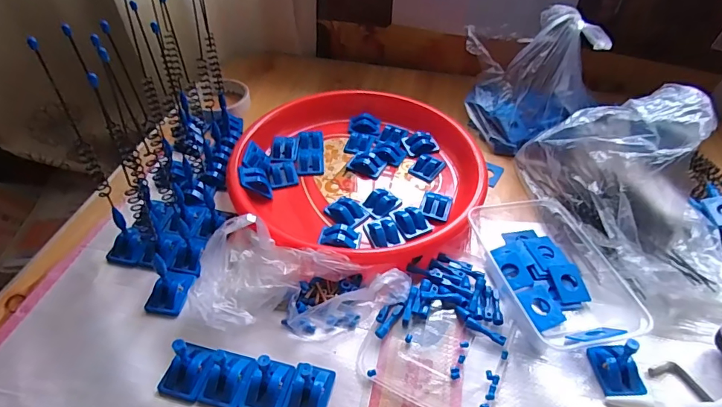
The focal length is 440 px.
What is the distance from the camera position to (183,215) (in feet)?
1.588

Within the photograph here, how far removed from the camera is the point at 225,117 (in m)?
0.584

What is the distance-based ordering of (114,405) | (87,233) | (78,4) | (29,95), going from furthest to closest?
(29,95) > (78,4) > (87,233) > (114,405)

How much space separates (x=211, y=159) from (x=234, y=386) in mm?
291

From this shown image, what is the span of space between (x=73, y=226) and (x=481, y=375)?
17.90 inches

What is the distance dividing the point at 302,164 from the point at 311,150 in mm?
32

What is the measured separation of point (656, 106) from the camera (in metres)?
0.457

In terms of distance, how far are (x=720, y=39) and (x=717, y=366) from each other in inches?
19.35

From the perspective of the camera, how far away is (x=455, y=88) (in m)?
0.729

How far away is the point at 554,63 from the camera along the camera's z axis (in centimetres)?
55.3

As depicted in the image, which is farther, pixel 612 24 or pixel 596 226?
pixel 612 24

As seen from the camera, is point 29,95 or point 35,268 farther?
point 29,95

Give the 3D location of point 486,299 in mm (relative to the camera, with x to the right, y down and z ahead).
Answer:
(121, 92, 428)

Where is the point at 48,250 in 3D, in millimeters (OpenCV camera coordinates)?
(-329, 49, 468)

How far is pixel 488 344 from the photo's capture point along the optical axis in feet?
1.317

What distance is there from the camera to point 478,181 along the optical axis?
519mm

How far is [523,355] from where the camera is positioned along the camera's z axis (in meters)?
0.400

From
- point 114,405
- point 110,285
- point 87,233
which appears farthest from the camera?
point 87,233

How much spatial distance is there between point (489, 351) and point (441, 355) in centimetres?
4.4

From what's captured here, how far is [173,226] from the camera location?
0.472m

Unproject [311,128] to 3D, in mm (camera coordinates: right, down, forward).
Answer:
(-69, -104, 616)

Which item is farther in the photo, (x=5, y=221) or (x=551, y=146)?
(x=5, y=221)

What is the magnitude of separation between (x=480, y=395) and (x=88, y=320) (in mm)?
358
